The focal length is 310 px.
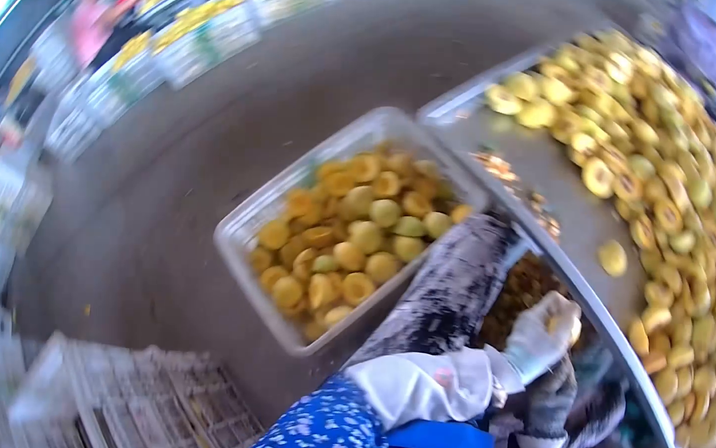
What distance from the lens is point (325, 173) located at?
72.1 centimetres

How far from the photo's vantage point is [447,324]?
0.424 meters

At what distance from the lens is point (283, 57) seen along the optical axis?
1.319 metres

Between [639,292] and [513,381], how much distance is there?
0.370 m

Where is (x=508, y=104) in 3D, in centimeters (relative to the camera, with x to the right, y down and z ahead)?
(27.9, -23.1, 49.5)

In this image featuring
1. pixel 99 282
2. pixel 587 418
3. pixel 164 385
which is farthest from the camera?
pixel 99 282

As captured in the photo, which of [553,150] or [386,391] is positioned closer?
[386,391]

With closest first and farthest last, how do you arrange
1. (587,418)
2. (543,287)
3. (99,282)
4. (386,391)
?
(386,391) < (587,418) < (543,287) < (99,282)

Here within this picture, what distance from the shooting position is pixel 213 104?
3.929ft

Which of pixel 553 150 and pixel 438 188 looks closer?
pixel 553 150

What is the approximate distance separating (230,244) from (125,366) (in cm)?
35.0

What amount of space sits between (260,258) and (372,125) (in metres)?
0.416

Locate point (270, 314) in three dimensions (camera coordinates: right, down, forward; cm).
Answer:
(-16.7, 16.9, 54.5)

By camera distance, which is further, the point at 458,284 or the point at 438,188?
the point at 438,188

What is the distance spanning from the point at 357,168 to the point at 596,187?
51.4cm

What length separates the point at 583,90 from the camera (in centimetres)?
48.5

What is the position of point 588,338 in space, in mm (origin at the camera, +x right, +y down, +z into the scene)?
(558, 265, 545)

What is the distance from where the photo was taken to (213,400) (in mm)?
599

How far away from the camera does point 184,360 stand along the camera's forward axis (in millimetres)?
614

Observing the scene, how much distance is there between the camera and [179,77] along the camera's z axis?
1212 mm

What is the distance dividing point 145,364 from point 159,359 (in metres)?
0.053

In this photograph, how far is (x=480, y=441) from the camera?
221 mm

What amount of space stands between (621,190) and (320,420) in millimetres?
598
